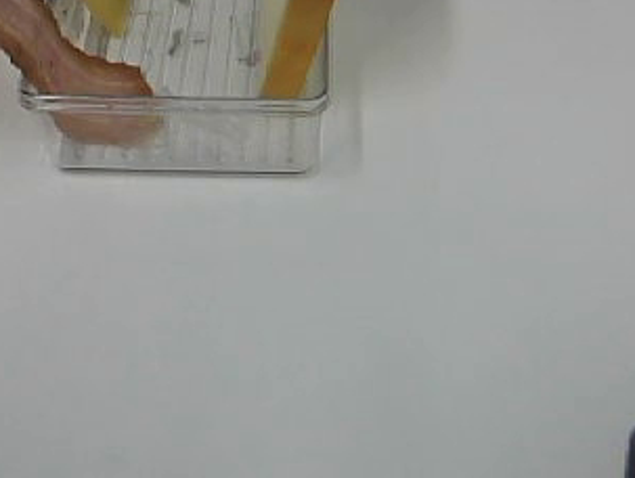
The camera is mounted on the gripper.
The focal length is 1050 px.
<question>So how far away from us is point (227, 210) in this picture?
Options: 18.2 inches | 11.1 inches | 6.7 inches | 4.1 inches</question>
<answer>18.2 inches</answer>
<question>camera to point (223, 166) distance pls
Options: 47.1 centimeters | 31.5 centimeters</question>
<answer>47.1 centimeters</answer>
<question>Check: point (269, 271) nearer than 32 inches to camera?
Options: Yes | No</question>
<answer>Yes</answer>
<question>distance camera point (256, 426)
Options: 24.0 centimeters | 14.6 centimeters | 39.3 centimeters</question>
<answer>39.3 centimeters</answer>
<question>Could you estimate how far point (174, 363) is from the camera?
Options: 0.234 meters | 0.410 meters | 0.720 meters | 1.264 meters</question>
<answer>0.410 meters</answer>
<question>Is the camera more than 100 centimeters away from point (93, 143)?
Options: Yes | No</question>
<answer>No</answer>
